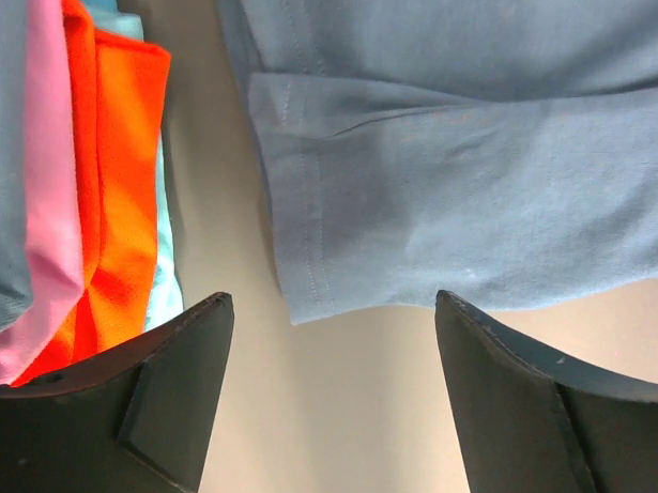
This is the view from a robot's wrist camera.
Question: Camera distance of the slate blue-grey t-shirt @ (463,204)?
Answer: 17.6cm

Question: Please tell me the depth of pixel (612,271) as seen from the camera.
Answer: 18.1cm

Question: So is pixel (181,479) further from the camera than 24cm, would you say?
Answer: No

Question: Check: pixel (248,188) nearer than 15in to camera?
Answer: Yes

